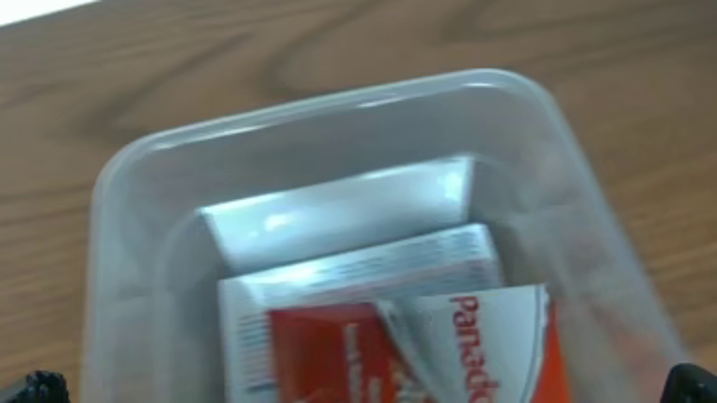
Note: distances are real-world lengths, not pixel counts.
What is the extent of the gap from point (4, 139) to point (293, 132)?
0.21 metres

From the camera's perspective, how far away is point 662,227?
0.26m

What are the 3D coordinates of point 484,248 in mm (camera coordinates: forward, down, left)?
(222, 17, -45)

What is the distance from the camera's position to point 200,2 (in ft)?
1.19

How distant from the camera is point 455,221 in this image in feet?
0.74

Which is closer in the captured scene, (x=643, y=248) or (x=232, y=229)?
(x=232, y=229)

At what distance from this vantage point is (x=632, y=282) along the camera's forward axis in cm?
24.2

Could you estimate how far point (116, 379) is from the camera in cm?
14.9

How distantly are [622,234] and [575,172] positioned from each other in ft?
0.38

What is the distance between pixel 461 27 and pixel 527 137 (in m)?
0.17

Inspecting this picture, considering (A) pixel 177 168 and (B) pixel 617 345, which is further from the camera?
(B) pixel 617 345

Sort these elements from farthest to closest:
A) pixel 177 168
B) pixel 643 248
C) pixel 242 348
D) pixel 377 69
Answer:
pixel 377 69, pixel 643 248, pixel 242 348, pixel 177 168

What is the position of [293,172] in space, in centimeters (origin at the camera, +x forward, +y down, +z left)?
(19.9, -1.0, 2.1)

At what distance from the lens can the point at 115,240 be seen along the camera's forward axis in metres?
0.16

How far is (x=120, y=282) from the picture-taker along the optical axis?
0.16 metres

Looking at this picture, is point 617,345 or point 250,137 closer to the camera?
point 250,137

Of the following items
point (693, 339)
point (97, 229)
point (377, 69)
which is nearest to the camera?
point (97, 229)

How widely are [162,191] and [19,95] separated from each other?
0.20m

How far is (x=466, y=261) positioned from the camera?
0.22 meters

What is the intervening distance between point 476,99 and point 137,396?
124 mm

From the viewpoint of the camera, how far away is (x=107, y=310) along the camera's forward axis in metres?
0.15

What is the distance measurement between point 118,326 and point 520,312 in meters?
0.11

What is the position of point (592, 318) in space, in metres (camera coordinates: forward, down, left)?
(0.171, 0.032, -0.064)
